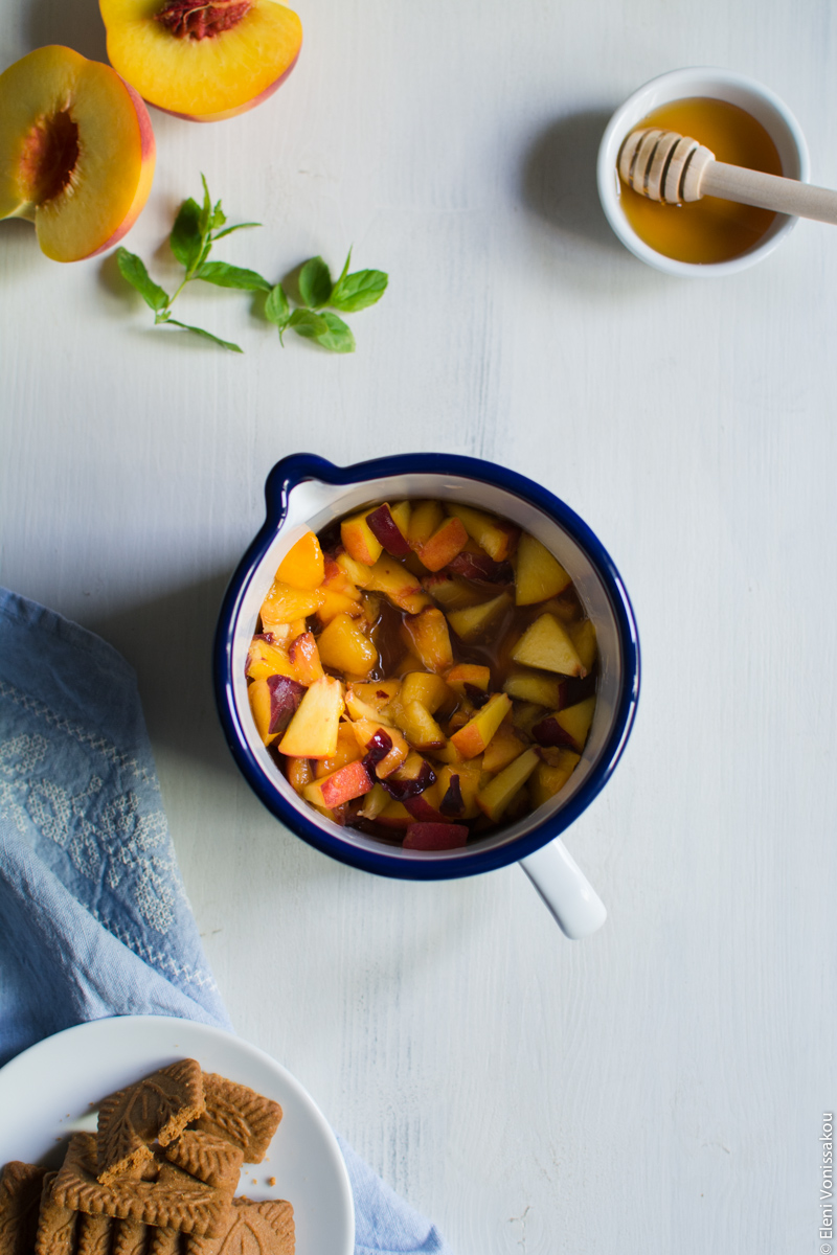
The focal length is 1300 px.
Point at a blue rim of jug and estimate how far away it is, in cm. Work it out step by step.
Position in the image: (390, 469)
Endpoints: (357, 464), (489, 867)
Apparent span = √((489 − 357)² + (867 − 464)²) = 424 px
True span ≈ 13.3 cm
Depth = focal length × true span ÷ apparent span = 1300 × 13.3 ÷ 424 = 40.8 cm
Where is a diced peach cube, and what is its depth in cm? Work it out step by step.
Position in the image: (315, 722)
Endpoints: (300, 757), (334, 679)
Apparent span = √((334 − 300)² + (757 − 679)²) = 85 px
True span ≈ 2.8 cm
Depth = focal length × true span ÷ apparent span = 1300 × 2.8 ÷ 85 = 42.8 cm
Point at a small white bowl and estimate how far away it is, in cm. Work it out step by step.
Position in the image: (690, 90)
Endpoints: (618, 236), (769, 90)
Apparent span = √((769 − 618)² + (236 − 90)²) = 210 px
True span ≈ 8.0 cm
Depth = focal length × true span ÷ apparent span = 1300 × 8.0 ÷ 210 = 49.5 cm
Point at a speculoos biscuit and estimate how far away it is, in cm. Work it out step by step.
Position in the image: (140, 1194)
Endpoints: (58, 1173), (227, 1215)
Apparent span = √((227 − 58)² + (1215 − 1173)²) = 174 px
True span ≈ 6.0 cm
Depth = focal length × true span ÷ apparent span = 1300 × 6.0 ÷ 174 = 44.8 cm
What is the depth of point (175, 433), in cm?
50.2
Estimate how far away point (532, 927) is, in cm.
50.0
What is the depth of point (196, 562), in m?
0.500
